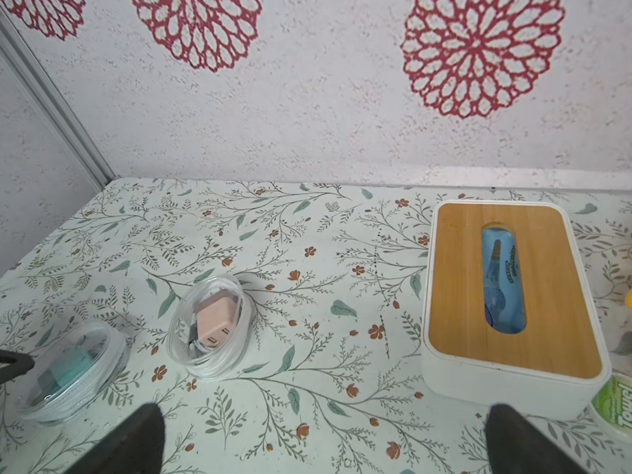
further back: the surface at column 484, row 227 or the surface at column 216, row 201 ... The surface at column 216, row 201.
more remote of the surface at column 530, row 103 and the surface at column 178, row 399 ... The surface at column 530, row 103.
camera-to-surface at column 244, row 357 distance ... 14.0 inches.
